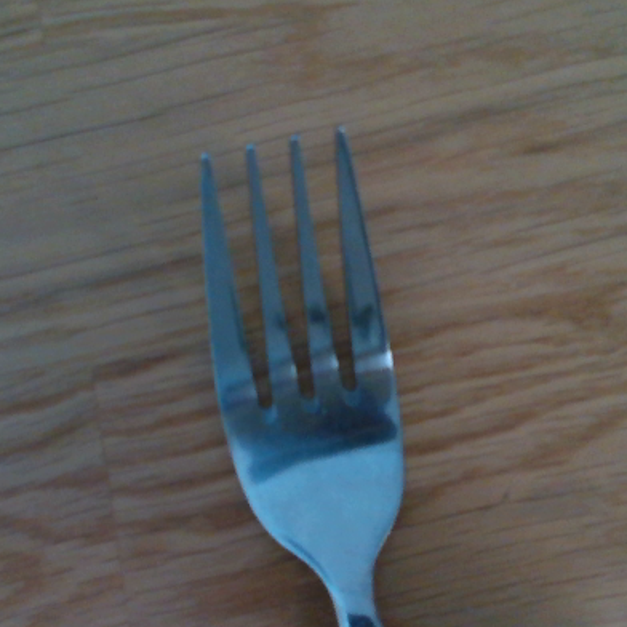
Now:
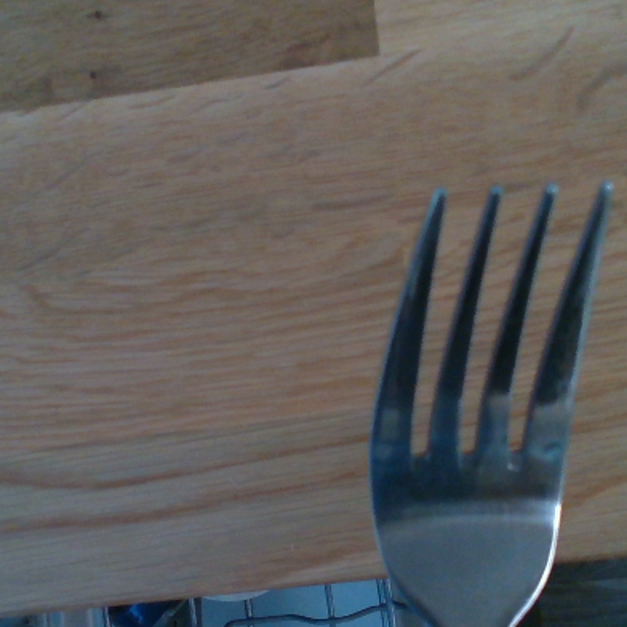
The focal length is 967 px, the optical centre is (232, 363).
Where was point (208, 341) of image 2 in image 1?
out of view
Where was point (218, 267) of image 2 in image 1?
out of view
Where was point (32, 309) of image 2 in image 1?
out of view
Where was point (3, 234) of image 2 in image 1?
out of view
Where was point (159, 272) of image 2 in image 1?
out of view
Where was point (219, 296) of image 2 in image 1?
out of view
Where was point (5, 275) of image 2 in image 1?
out of view
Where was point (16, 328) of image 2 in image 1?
out of view
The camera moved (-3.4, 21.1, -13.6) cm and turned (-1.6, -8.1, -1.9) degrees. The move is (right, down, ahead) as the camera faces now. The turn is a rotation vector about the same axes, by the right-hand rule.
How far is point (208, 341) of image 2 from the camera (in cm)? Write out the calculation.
Match in image 1: out of view, so can't triangulate
Estimated depth ≈ 28.4 cm
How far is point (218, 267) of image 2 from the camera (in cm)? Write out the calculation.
Match in image 1: out of view, so can't triangulate
Estimated depth ≈ 28.4 cm
